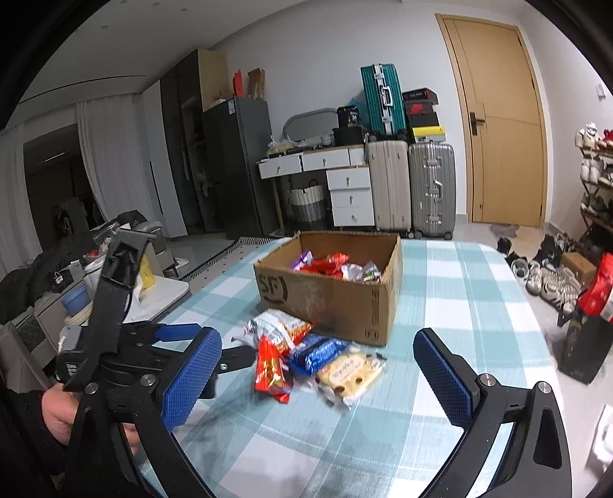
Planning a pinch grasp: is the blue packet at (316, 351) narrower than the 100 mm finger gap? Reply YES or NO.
YES
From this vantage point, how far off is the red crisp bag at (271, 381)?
The red crisp bag at (271, 381) is at a depth of 23.6 cm.
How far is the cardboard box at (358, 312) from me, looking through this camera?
From where the picture was taken, the cardboard box at (358, 312) is about 30.9 cm away.
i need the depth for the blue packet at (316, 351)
The blue packet at (316, 351) sits 29.0 cm from the camera.
